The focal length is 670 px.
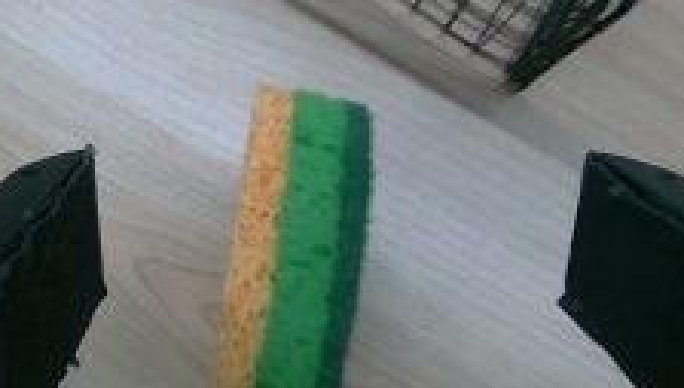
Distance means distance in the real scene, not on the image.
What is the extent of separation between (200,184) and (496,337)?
0.371 feet

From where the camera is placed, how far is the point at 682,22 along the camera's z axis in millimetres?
252

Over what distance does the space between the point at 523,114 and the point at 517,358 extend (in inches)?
3.32

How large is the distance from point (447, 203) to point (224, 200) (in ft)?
0.255

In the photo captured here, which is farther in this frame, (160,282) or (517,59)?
(517,59)

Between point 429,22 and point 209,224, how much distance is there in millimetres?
109

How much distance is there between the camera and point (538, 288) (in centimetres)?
23.6

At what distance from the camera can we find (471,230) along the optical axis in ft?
0.778

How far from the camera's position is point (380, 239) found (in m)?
0.234

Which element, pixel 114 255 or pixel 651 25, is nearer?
pixel 114 255

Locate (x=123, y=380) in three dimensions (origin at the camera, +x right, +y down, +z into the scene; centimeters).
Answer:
(-7.3, 6.2, 21.9)

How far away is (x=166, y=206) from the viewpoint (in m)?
0.228

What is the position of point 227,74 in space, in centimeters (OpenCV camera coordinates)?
(-4.2, -4.3, 23.6)

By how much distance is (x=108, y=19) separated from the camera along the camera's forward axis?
23.5cm

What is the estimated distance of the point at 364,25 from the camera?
244mm

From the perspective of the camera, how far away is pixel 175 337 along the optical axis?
222 mm
